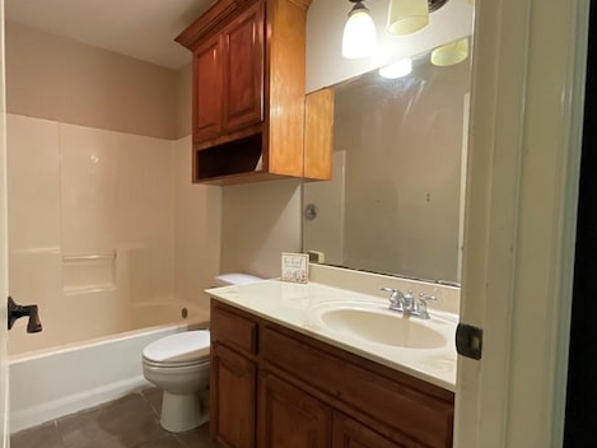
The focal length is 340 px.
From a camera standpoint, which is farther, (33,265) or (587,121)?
(33,265)

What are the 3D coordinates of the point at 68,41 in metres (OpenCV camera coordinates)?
(-1.60, -1.27, 2.22)

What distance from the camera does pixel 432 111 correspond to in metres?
1.39

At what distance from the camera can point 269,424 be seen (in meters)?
1.23

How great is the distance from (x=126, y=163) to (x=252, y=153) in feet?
3.91

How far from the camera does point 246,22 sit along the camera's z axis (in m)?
1.68

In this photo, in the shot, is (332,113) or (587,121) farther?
(332,113)

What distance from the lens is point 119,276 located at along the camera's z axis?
2.54 metres

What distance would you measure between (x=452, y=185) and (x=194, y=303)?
6.81 feet

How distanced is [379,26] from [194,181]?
126 cm

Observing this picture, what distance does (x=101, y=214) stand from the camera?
2440 mm

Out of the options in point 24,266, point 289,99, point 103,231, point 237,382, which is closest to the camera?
point 237,382

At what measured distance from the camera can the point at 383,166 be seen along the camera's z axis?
1.53 metres

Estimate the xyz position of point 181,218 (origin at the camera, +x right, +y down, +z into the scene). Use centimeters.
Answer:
(-100, -5, 279)

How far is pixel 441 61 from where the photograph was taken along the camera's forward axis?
135 cm

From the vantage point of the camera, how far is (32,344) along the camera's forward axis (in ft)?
6.90

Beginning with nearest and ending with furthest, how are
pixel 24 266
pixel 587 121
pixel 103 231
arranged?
pixel 587 121
pixel 24 266
pixel 103 231

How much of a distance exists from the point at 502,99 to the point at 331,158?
1.11 metres

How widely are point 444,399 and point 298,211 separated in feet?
3.86

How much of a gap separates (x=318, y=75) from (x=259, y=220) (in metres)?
0.86

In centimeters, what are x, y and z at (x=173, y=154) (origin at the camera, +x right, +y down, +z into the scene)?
(-108, -59, 283)

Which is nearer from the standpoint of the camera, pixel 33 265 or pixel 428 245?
pixel 428 245

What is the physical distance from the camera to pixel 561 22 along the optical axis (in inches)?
22.2
